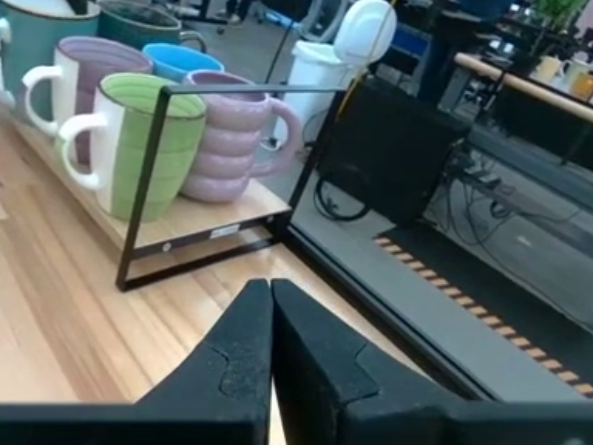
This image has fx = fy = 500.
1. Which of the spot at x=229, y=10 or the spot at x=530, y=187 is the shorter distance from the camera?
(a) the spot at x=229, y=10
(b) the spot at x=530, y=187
b
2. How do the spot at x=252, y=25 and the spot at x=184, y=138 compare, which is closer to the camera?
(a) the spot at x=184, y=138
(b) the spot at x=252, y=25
a
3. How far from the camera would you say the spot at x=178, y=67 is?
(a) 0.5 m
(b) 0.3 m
a
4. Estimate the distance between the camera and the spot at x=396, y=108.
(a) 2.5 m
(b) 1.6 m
a
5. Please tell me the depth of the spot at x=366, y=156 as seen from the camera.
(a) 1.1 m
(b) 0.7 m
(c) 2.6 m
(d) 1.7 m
c
